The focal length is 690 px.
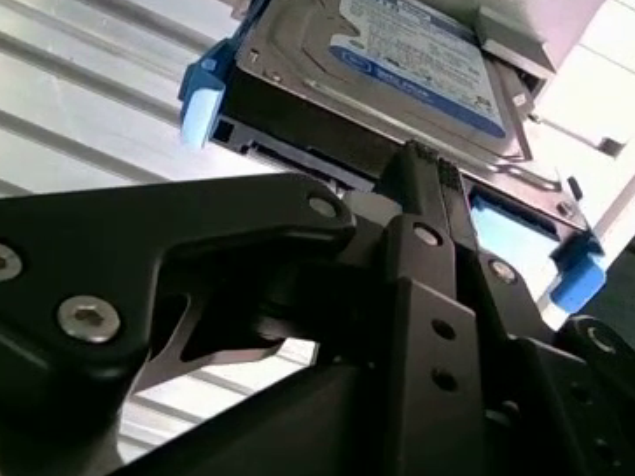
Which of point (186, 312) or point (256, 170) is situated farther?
point (256, 170)

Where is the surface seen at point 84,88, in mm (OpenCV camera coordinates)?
(-111, -72, 340)

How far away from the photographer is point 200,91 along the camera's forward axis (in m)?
0.158

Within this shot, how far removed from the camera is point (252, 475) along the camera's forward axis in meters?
0.070

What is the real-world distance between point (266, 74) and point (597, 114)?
214mm

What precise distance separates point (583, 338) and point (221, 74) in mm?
104

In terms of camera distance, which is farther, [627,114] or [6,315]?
[627,114]

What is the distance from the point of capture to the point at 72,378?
0.070 meters

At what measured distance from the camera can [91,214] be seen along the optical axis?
0.090 meters

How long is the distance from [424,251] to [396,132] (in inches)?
2.66

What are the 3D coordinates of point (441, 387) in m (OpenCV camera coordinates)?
(0.015, 0.018, 0.084)

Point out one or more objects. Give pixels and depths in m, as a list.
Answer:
- disk (389, 62): 0.208 m

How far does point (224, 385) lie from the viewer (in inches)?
17.30

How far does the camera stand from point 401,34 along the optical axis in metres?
0.237

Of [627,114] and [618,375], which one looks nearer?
[618,375]

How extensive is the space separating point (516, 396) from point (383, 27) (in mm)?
169

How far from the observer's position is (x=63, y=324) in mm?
73

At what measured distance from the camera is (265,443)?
0.243ft
